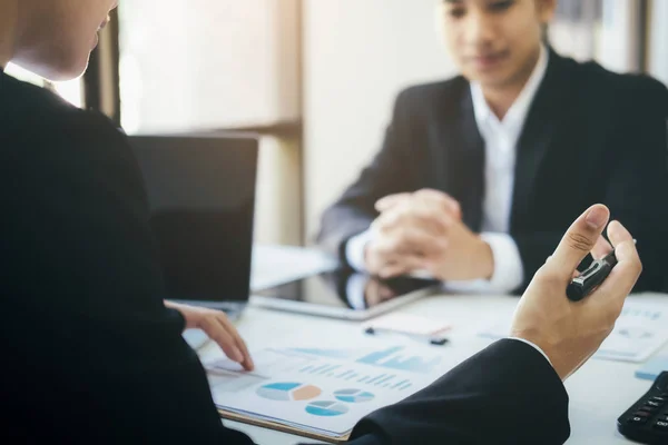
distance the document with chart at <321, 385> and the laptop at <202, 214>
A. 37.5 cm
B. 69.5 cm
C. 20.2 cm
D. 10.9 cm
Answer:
A
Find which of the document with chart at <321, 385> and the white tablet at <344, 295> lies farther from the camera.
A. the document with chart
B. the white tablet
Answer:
B
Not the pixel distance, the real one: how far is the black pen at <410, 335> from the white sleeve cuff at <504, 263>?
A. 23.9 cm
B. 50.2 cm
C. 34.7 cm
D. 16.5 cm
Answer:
A
